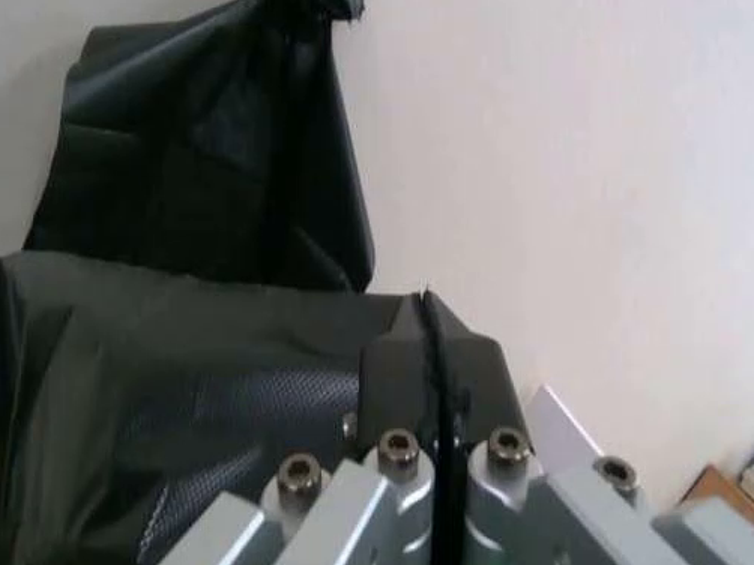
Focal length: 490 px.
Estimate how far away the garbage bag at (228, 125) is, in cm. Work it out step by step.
Actual span: about 21.2 cm
Opposite edges: (60, 125), (346, 125)
Span in pixels = 346 - 60 = 286 px
Depth = focal length * actual span / span in pixels = 490 * 21.2 / 286 = 36.3 cm
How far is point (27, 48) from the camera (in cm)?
33.7
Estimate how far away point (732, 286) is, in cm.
102.6
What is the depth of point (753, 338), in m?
1.216
